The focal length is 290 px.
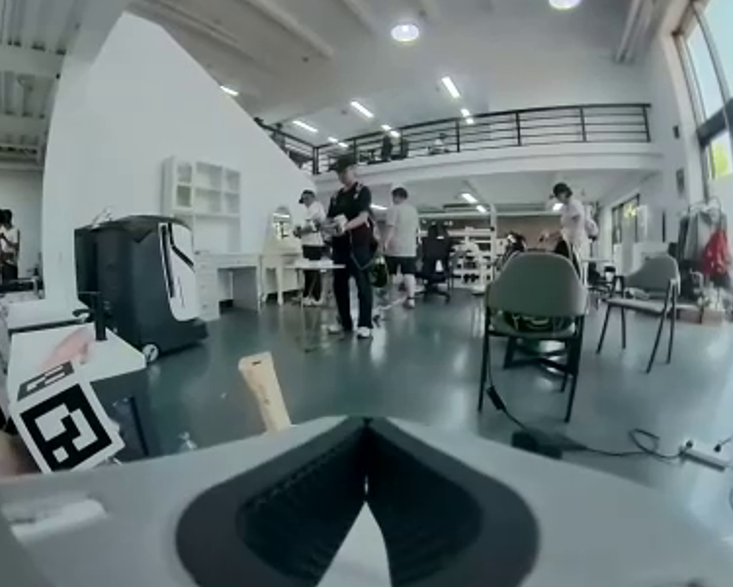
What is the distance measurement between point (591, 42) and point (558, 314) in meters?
6.675

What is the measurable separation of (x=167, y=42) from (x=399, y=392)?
451.4cm

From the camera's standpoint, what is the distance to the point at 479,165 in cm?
531.3

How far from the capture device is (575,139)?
14.600 ft

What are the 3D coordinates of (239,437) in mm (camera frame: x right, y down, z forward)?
(-564, 647, 1203)

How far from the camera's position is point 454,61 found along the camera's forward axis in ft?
17.239

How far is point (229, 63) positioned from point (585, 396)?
29.712 feet

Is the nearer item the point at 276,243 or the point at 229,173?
the point at 229,173

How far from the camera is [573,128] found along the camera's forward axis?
439.2 centimetres

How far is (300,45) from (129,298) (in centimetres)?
710.3

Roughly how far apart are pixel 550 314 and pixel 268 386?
1190mm

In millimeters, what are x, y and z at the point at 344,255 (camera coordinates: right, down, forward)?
(-186, -328, 2524)

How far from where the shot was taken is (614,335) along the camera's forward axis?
231.2 cm

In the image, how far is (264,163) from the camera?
4180mm

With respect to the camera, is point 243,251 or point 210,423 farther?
point 243,251

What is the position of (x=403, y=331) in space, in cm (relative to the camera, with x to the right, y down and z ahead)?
(36.5, 37.9, 288.6)

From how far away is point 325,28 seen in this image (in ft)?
17.239

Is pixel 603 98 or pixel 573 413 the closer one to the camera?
pixel 573 413

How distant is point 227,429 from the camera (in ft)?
4.111

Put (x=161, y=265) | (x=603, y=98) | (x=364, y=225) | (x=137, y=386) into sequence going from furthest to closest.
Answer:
(x=603, y=98) > (x=364, y=225) > (x=161, y=265) > (x=137, y=386)

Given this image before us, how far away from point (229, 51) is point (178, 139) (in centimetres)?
487.3

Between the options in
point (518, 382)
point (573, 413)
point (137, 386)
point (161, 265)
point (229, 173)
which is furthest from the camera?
point (229, 173)

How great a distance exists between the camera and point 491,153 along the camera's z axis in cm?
511.9
